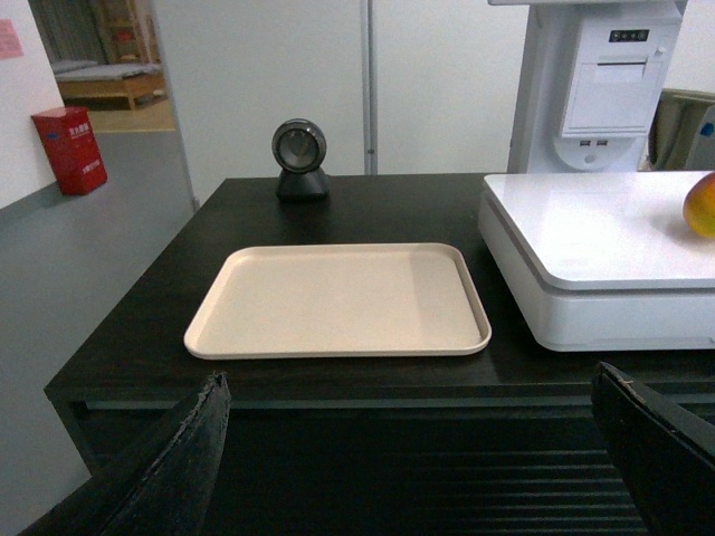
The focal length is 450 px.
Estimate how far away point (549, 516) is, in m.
0.468
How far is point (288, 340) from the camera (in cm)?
45.3
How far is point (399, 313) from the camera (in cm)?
48.4
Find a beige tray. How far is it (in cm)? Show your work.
Position in the image: (363, 300)
Edge pixels: (203, 303), (479, 298)
Apparent size = √((479 − 203)² + (303 − 298)²) = 276 px
True size ≈ 30.2 cm
Depth = focal length × true size ÷ apparent size = 450 × 30.2 ÷ 276 = 49.2 cm
